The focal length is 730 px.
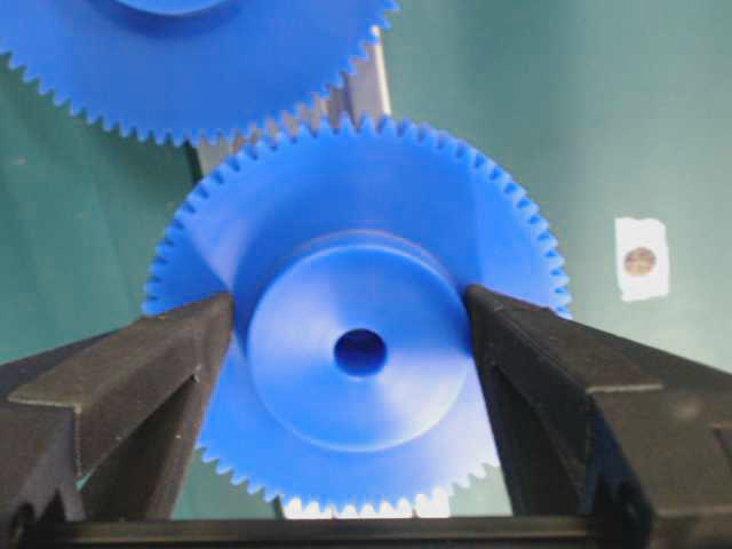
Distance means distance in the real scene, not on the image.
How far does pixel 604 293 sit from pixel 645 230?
3.0 cm

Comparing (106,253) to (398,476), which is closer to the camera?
(398,476)

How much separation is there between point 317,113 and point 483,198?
0.10 metres

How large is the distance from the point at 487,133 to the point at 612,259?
0.07 metres

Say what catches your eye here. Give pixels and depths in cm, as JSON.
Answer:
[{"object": "small gear", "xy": [360, 342], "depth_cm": 15.1}]

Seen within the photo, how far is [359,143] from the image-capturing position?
140 millimetres

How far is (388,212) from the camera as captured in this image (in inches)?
5.67

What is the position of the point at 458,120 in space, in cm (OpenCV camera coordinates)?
(3.8, -5.4, 26.5)

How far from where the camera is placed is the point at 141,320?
0.13m

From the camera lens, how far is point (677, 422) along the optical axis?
88 millimetres

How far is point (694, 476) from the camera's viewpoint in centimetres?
7.5

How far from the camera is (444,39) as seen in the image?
0.25 meters

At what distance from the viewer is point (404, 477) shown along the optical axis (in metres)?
0.17

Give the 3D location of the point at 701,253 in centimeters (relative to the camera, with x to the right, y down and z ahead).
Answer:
(13.8, -0.6, 28.8)

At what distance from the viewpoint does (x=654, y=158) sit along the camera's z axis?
27.2 centimetres

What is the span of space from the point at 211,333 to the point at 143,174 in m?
0.15

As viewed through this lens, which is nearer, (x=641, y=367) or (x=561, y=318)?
(x=641, y=367)

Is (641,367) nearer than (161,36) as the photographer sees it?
Yes
